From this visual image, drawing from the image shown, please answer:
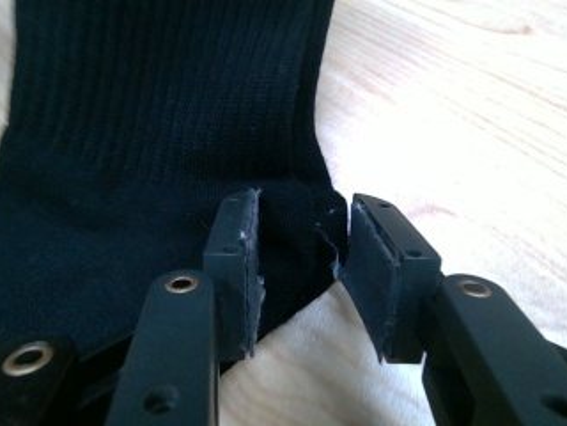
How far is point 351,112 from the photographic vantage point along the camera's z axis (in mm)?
138

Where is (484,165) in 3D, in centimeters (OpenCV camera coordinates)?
(6.6, -1.5, 12.7)

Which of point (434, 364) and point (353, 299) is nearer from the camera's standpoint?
point (434, 364)

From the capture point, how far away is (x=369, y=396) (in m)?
0.096

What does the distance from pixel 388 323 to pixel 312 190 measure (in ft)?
0.136

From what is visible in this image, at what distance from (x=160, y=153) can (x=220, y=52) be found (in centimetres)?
3.3

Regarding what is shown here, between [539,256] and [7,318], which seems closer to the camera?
[7,318]

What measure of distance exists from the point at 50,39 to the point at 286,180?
0.073 metres

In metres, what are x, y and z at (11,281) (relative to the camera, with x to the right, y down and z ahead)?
(-0.068, 0.017, 0.093)

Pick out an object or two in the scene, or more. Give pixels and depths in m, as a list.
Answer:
- sock (165, 107): 0.112 m

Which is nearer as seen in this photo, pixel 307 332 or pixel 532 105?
pixel 307 332

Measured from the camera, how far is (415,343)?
75mm

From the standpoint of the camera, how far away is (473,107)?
139 mm

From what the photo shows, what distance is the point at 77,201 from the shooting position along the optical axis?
10.3cm

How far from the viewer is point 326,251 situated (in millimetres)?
96

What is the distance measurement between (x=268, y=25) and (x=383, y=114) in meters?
0.053

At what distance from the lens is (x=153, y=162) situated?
0.352ft

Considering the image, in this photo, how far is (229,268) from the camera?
0.232 feet
